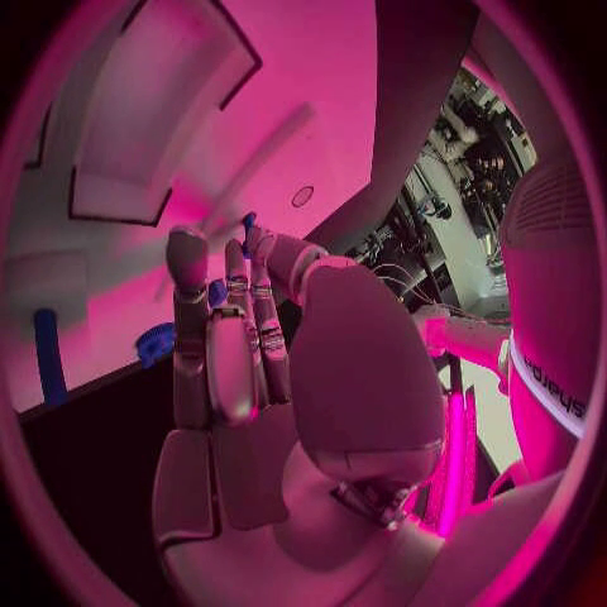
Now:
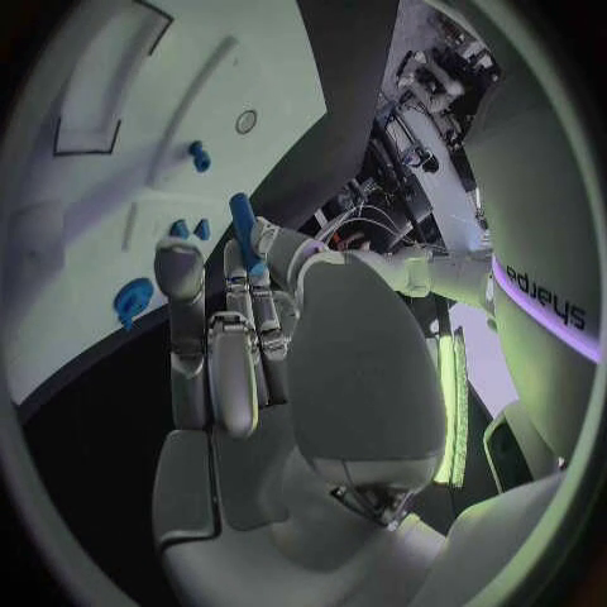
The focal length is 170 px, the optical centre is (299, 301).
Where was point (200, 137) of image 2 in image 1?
[256, 208]
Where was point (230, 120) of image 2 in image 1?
[289, 195]
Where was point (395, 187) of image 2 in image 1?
[413, 241]
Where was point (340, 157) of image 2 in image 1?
[369, 216]
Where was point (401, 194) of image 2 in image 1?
[420, 250]
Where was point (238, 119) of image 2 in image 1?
[296, 194]
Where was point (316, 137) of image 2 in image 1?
[354, 203]
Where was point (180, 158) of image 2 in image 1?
[231, 227]
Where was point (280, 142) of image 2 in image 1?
[324, 210]
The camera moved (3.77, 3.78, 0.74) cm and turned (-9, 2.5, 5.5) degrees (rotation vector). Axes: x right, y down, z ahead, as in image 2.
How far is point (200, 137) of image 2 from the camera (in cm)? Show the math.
Match in image 1: (256, 208)
Lens distortion: too large to triangulate
Depth ≈ 9.9 cm
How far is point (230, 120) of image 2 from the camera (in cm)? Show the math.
Match in image 1: (289, 195)
Lens distortion: too large to triangulate
Depth ≈ 10.8 cm
